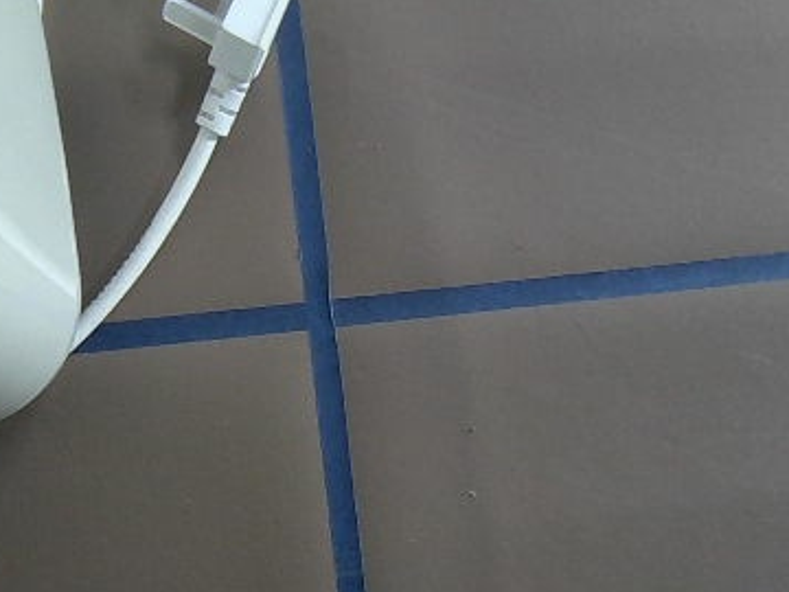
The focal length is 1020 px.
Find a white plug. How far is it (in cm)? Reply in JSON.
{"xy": [239, 29], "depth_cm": 32.6}
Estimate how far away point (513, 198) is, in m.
0.361
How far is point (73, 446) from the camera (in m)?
0.356
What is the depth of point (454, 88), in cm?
35.8
